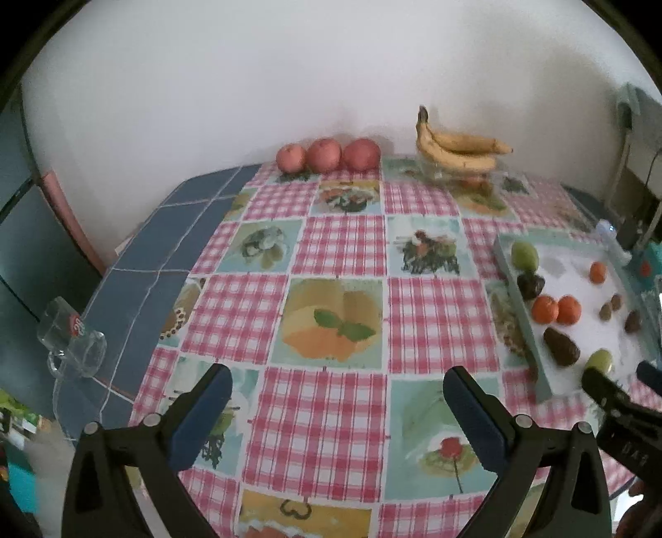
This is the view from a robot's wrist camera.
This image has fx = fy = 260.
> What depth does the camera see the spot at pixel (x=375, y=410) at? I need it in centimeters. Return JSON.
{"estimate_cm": 21.3}
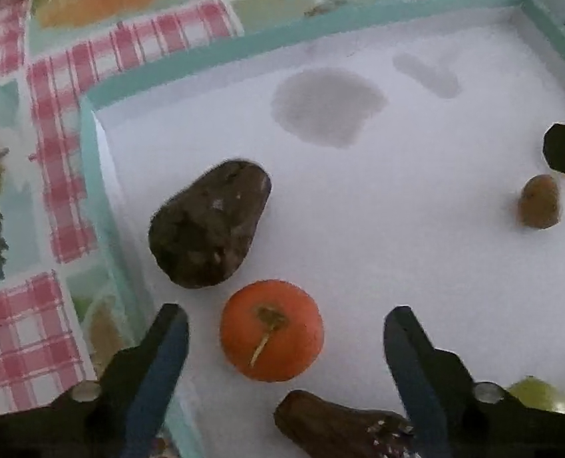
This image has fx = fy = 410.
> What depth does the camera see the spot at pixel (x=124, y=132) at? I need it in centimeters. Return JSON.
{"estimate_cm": 18.4}
